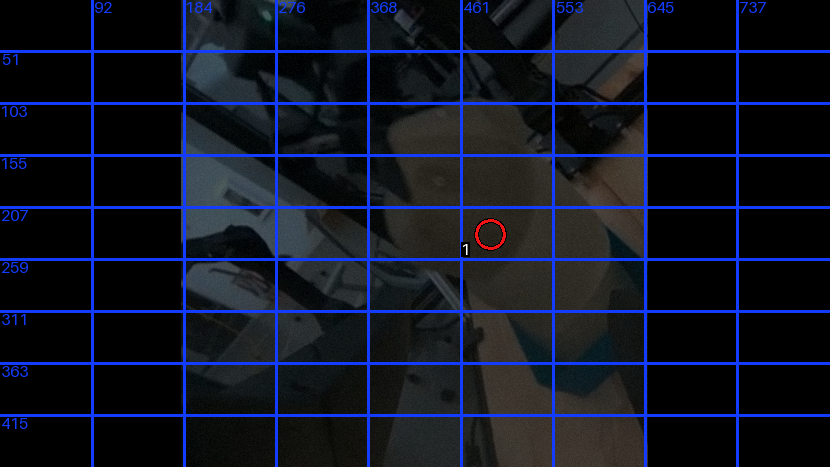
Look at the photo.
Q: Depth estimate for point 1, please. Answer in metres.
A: approximately 0.345 meters
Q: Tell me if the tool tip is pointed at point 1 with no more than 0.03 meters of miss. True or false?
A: false
